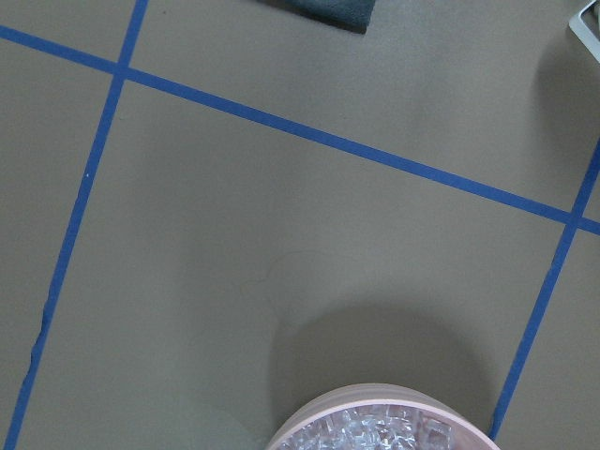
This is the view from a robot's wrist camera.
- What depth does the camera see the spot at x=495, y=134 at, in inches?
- About 14in.
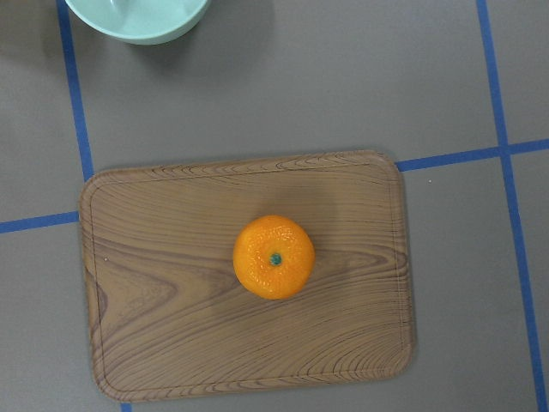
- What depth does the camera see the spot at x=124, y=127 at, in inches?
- About 15in.
